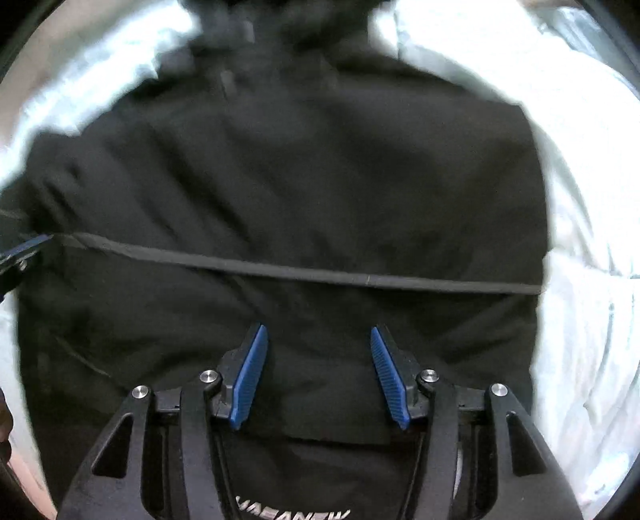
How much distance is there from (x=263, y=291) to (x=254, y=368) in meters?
0.041

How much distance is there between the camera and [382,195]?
0.406ft

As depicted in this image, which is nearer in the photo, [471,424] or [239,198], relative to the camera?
[471,424]

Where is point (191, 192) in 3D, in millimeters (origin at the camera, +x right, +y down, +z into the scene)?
(-73, -42, 123)

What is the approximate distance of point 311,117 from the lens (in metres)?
0.125

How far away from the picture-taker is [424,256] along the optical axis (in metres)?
0.121

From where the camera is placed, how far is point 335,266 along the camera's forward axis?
4.82 inches

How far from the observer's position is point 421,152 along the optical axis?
4.75 inches

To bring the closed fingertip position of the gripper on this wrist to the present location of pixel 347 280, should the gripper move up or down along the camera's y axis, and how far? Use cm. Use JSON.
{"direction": "up", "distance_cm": 2.9}

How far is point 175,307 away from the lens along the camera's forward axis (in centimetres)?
11.2

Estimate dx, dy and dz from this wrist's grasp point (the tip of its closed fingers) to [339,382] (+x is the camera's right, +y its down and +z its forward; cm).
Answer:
(0.9, 2.2, -1.6)

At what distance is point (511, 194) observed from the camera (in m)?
0.120

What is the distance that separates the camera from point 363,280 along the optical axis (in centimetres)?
12.2

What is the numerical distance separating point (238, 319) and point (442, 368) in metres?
0.111

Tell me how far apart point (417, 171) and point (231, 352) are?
0.426 feet

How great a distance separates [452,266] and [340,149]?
8.9 centimetres

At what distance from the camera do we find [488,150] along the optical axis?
0.393 feet

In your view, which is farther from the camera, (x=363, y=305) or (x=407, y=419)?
(x=363, y=305)

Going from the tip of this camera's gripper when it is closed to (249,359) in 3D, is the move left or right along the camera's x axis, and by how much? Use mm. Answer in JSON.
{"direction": "left", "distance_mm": 29}

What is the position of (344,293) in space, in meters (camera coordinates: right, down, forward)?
(0.013, 0.014, 0.122)

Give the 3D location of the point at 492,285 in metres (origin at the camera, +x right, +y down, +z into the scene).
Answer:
(0.100, 0.011, 0.117)

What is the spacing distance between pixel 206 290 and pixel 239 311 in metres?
0.021

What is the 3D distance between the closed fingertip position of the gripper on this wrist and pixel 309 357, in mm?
16

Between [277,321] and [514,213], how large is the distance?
159 millimetres
